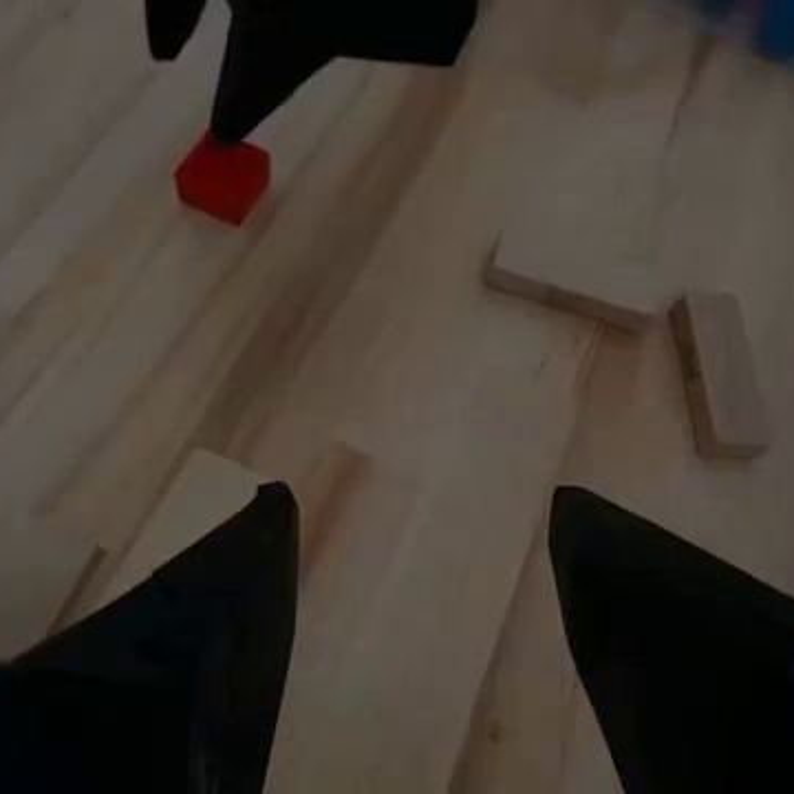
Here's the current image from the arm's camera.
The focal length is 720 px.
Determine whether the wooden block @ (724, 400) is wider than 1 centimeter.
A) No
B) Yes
B
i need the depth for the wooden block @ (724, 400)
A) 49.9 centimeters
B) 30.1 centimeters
B
